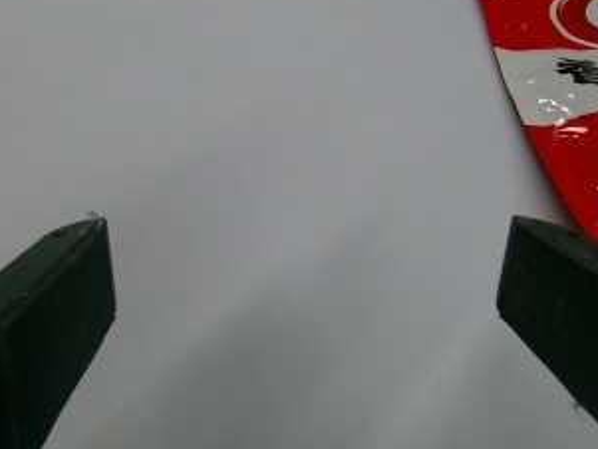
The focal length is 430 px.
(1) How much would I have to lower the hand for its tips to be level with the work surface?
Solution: 44 mm.
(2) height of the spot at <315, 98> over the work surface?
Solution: 0 mm.
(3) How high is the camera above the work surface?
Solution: 143 mm.
